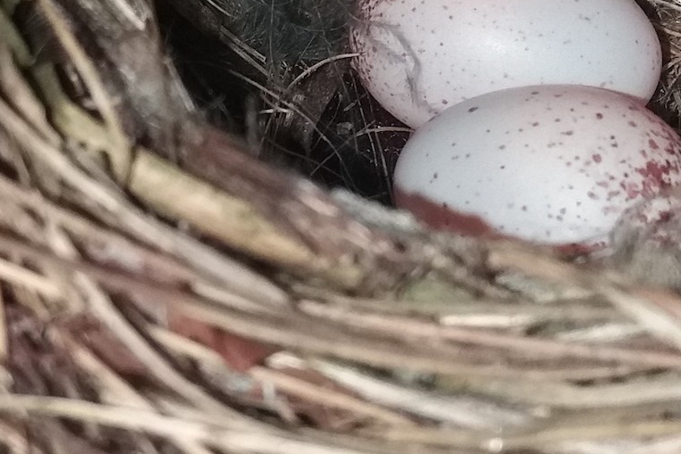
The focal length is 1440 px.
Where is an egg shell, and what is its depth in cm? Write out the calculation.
Position in the image: (494, 24)
Endpoints: (353, 24), (652, 26)
Size in pixels = sqrt((652 - 353)**2 + (26 - 24)**2) = 299 px
Actual size ~ 1.8 cm
Depth = focal length * actual size / size in pixels = 1440 * 1.8 / 299 = 8.7 cm
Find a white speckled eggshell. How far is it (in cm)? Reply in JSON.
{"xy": [547, 167], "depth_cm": 7.9}
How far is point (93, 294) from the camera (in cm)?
6.1
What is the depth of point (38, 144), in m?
0.063
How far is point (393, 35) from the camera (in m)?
0.089
